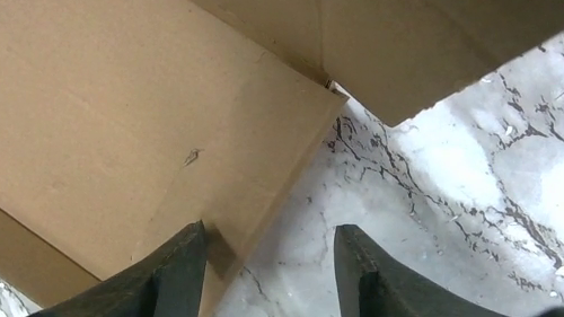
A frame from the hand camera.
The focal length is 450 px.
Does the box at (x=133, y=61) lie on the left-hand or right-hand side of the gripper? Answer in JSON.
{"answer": "left"}
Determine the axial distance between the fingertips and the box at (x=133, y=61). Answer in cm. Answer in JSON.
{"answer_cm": 8.1}
